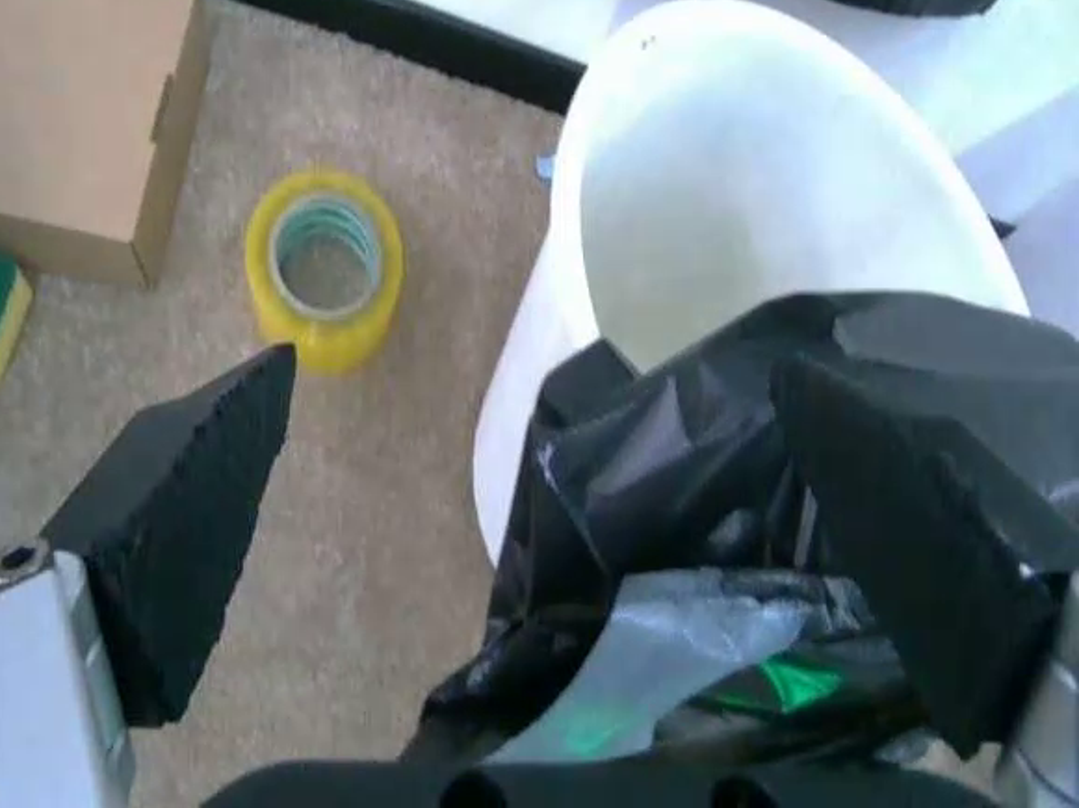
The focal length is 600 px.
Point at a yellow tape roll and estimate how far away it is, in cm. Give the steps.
Position in the image: (333, 344)
Opposite edges: (246, 271), (402, 271)
Apparent size = 402 - 246 = 156 px
Real size ≈ 11.9 cm
Depth = focal length · real size / apparent size = 600 · 11.9 / 156 = 45.8 cm
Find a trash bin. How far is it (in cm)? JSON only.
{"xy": [842, 186], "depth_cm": 31.6}
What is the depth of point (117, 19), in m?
0.473
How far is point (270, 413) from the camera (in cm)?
11.4
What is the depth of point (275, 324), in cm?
45.6
